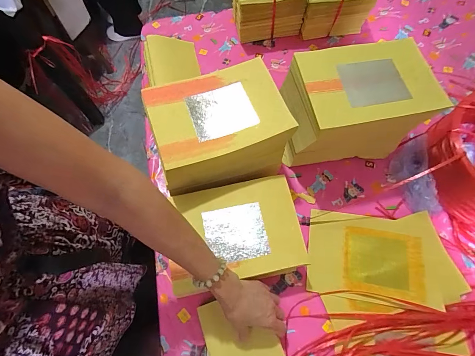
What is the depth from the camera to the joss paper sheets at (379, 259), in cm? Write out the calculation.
Edge pixels: (306, 279), (470, 289)
True size across the line of sight ~ 31.2 cm
Size in pixels = sqrt((470 - 306)**2 + (289 - 279)**2) = 164 px
Focal length ~ 290 px
Distance from the camera = focal length * true size / size in pixels = 290 * 31.2 / 164 = 55.2 cm
